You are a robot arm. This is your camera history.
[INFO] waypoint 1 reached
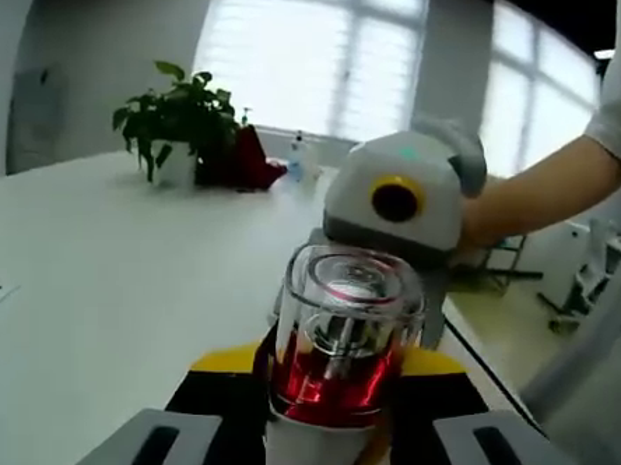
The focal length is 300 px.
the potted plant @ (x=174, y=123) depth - 647 millimetres
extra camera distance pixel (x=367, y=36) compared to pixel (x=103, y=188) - 1318 millimetres
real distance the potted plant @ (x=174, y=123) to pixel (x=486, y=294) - 2520 millimetres
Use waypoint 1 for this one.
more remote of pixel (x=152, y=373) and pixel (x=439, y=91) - Pixel (x=439, y=91)
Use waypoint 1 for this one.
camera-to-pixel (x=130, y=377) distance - 193 millimetres
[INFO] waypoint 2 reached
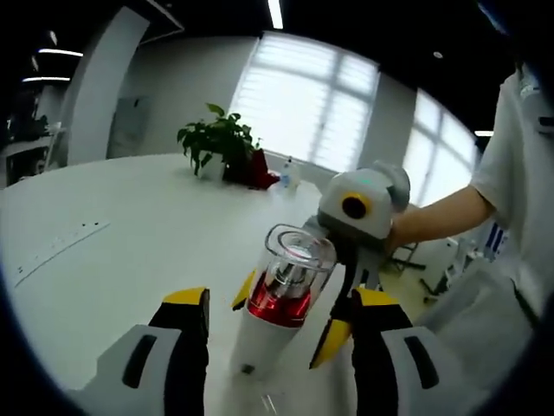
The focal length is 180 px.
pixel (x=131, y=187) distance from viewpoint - 442 millimetres
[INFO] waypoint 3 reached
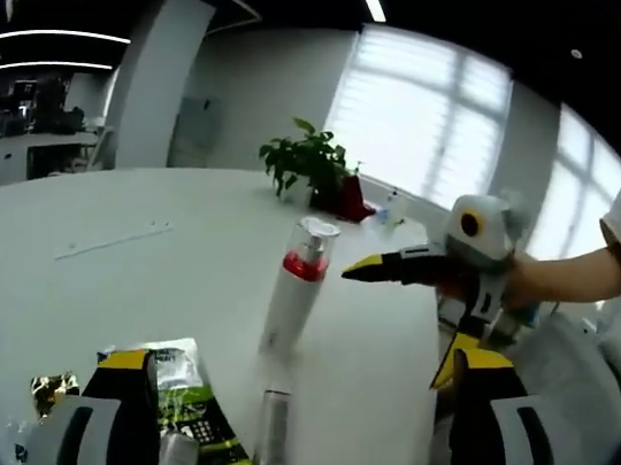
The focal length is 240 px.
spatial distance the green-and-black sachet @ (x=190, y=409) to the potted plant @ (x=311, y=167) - 866 millimetres
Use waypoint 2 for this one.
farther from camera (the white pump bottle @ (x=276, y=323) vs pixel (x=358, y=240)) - Pixel (x=358, y=240)
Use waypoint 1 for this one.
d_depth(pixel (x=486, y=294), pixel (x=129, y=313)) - 1910 millimetres
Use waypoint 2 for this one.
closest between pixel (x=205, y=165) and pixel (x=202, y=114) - Pixel (x=205, y=165)
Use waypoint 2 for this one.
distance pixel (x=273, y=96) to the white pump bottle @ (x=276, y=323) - 2490 millimetres
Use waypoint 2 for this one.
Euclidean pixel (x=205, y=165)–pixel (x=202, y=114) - 1885 millimetres
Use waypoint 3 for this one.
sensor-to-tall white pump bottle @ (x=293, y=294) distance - 228 millimetres
